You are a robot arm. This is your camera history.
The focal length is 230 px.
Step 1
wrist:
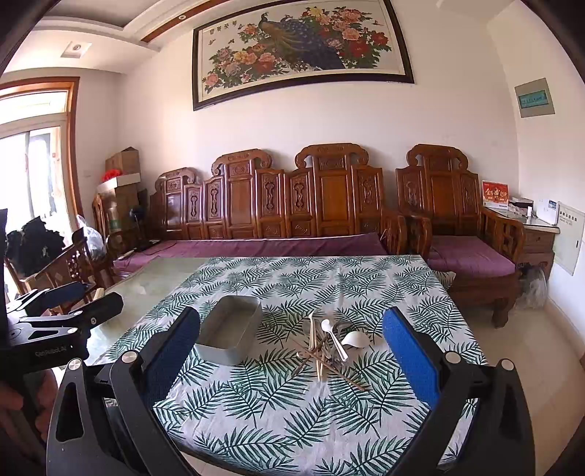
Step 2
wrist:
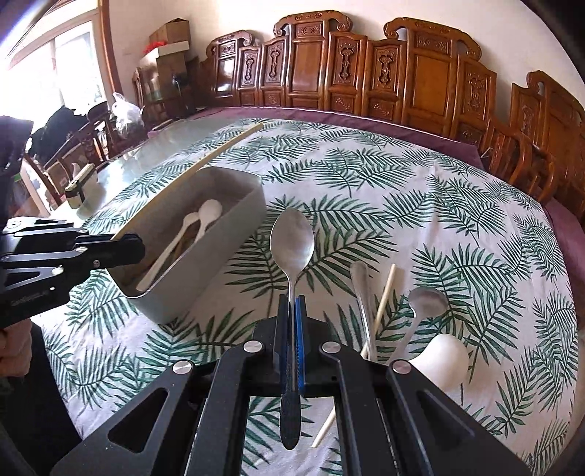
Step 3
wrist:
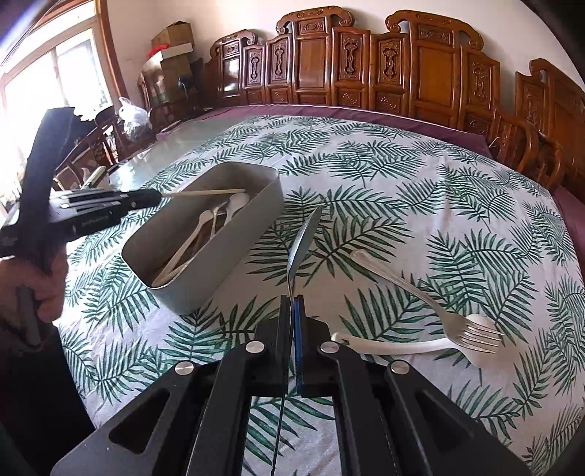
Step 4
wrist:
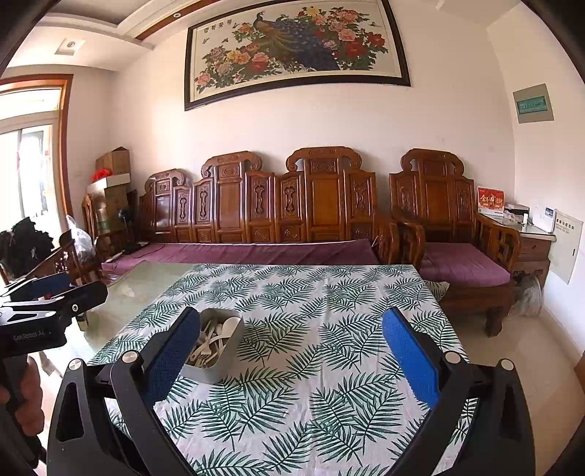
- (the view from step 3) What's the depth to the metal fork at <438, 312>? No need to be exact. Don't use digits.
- sixteen centimetres
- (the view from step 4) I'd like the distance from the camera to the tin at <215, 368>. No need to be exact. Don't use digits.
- thirty-eight centimetres
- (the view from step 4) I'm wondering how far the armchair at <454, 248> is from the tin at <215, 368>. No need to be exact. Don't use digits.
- one hundred forty-five centimetres
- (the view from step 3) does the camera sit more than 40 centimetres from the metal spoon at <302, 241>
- no
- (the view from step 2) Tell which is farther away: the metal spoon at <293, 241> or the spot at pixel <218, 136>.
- the spot at pixel <218, 136>
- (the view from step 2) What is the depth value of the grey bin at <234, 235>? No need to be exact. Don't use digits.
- twenty-five centimetres
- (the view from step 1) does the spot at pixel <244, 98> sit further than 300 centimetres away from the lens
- no
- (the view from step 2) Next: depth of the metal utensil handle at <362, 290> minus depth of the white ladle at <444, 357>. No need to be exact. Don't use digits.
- eight centimetres
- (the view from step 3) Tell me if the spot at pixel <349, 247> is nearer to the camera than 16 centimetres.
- no
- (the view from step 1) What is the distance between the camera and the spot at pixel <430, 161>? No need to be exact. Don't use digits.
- one hundred thirty centimetres
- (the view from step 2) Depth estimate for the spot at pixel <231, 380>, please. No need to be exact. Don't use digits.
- six centimetres
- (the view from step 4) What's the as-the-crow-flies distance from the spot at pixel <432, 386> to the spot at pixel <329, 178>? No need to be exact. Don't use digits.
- one hundred fifty-one centimetres
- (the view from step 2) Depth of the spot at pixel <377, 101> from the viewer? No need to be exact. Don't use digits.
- ninety-two centimetres
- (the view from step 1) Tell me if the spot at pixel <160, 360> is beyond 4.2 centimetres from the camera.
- yes
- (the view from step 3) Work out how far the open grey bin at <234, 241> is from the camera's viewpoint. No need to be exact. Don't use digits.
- twenty-three centimetres
